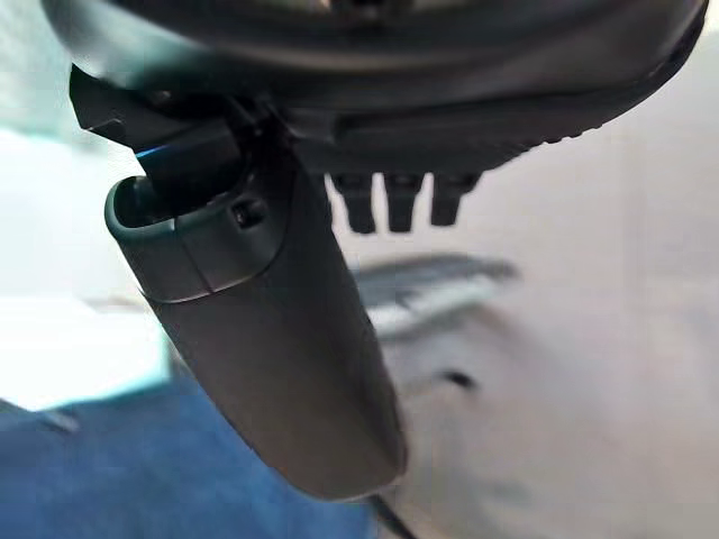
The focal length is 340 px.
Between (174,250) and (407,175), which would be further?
(407,175)

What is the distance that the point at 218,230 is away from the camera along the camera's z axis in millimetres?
54

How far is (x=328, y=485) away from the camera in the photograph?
0.081m

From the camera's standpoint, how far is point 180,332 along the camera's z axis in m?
0.060

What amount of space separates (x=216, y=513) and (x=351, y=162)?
1.125ft

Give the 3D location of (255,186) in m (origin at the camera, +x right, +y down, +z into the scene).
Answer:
(-0.017, -0.016, 0.056)

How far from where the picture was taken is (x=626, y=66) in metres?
0.051

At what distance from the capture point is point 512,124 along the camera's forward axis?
0.198 ft

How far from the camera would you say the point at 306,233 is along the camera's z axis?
0.063 meters

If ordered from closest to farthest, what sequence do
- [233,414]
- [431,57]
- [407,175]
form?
[431,57] < [233,414] < [407,175]

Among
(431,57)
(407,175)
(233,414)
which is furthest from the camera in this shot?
(407,175)

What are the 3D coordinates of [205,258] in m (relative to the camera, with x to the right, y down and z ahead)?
(-0.025, -0.003, 0.055)

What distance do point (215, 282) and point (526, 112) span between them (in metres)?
0.060

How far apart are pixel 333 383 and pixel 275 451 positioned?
0.072ft

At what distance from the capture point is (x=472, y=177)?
0.100 m

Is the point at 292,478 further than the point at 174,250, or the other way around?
the point at 292,478

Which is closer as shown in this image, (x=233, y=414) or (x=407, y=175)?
(x=233, y=414)

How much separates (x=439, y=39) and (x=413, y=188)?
0.253 feet

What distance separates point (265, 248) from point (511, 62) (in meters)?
0.046

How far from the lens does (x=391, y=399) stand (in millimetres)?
83

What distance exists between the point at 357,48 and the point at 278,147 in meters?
0.022

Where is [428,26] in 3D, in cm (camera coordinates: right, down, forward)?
(0.9, -3.3, 4.4)

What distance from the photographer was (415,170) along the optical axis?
82mm
